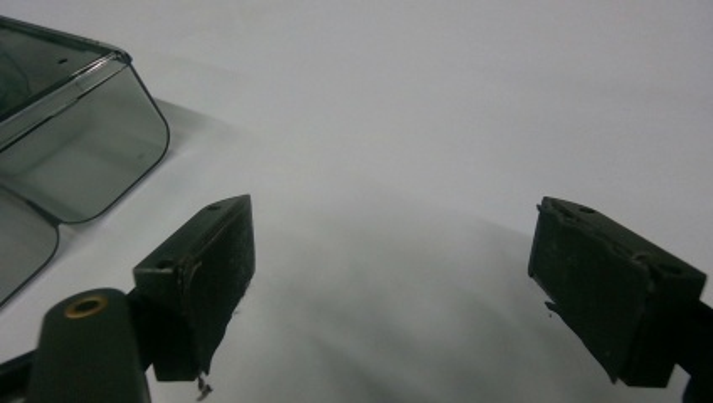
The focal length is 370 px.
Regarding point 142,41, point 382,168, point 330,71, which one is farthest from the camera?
point 142,41

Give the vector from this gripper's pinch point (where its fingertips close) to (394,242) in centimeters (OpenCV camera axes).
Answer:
(0.5, 0.9, 2.2)

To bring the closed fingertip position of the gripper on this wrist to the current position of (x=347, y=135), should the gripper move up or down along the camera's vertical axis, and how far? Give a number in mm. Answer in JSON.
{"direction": "up", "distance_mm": 38}

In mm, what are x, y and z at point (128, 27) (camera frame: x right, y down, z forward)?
(-168, -129, 268)

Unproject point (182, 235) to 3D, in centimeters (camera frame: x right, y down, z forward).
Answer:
(-3.5, 0.7, 7.4)

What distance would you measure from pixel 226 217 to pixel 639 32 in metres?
0.245

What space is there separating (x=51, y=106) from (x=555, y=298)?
167 mm

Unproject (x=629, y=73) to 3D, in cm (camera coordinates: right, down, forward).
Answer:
(13.8, -6.5, 18.3)

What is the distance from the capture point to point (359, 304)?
121mm

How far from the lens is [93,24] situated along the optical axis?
0.278 m

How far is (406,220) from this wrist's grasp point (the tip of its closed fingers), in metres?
0.029

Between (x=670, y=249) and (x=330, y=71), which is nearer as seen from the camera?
(x=670, y=249)

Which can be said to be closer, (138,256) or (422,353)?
(422,353)

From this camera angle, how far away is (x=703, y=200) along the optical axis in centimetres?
13.4

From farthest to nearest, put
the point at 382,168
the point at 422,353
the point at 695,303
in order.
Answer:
1. the point at 382,168
2. the point at 422,353
3. the point at 695,303

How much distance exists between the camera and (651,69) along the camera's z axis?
0.183m

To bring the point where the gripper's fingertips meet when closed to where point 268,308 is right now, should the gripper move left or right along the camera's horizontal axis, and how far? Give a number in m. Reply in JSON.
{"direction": "left", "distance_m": 0.038}

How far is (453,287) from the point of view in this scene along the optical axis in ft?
0.399

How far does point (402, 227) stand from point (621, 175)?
9.0 cm

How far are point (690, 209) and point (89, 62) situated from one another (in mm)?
229

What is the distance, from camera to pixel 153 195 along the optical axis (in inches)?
6.31

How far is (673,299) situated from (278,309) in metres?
0.102

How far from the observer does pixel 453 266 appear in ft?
0.415

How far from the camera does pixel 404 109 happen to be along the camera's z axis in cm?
18.1

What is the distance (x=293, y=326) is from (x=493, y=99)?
0.140 m

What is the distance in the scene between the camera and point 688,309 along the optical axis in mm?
62
